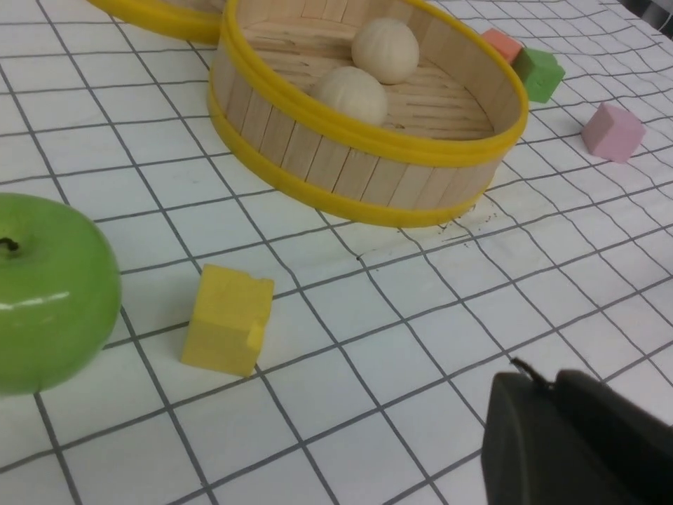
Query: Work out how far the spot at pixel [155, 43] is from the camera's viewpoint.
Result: Maybe 18.7 in.
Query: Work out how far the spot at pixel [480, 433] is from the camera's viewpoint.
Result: Maybe 12.9 in.
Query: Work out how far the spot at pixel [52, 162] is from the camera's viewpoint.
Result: Maybe 14.0 in.
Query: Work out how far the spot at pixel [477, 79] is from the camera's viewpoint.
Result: Maybe 19.9 in.
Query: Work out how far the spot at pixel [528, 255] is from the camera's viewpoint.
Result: Maybe 17.7 in.
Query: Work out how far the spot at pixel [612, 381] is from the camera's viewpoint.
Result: Maybe 15.3 in.
